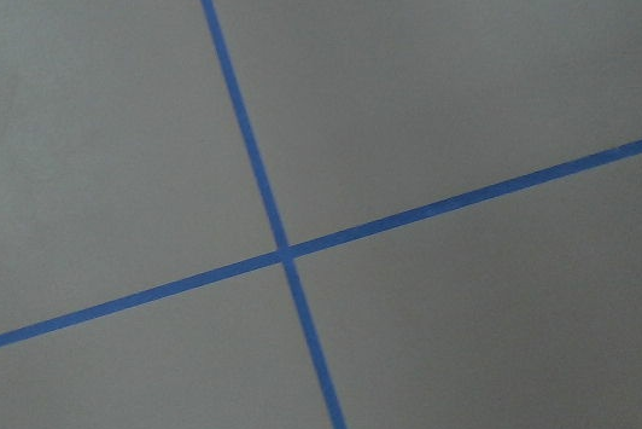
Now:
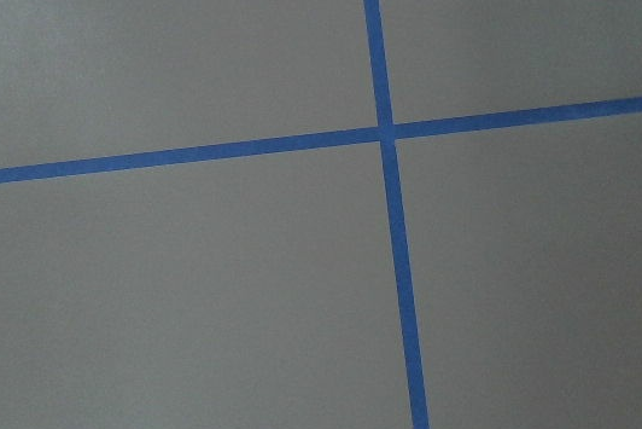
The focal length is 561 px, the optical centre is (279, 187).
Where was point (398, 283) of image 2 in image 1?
[317, 379]
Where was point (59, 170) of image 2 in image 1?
[30, 332]
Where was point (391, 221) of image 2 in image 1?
[302, 327]
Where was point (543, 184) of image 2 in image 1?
[418, 274]
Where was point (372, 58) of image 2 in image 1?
[263, 195]
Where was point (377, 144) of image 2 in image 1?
[279, 265]
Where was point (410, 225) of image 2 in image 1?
[318, 328]
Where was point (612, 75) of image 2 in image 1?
[456, 174]
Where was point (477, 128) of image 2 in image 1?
[356, 237]
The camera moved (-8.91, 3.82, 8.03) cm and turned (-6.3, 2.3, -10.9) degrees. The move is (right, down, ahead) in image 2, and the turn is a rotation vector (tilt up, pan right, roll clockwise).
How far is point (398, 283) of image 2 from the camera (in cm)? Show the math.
In image 1: (317, 379)
Lens distortion: small
Without the rotation = (317, 379) rotated by (6.3, -2.3, 10.9) degrees = (264, 314)
Disparity in x = 264 - 398 = -134 px
Pixels from centre = 264 - 279 = -15 px
Depth = (focal length * move right - pixels from centre * move ahead) / disparity = (561 * (-8.91) - (-15) * 8.03) / (-134) = (-4998.51 - (-120.45)) / (-134) = -4878.06 / (-134) = 36.4 cm
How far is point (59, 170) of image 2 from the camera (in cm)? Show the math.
In image 1: (30, 332)
Lens distortion: small
Without the rotation = (30, 332) rotated by (6.3, -2.3, 10.9) degrees = (-10, 219)
Disparity in x = -10 - 59 = -69 px
Pixels from centre = -10 - 279 = -289 px
Depth = (focal length * move right - pixels from centre * move ahead) / disparity = (561 * (-8.91) - (-289) * 8.03) / (-69) = (-4998.51 - (-2320.67)) / (-69) = -2677.84 / (-69) = 38.8 cm
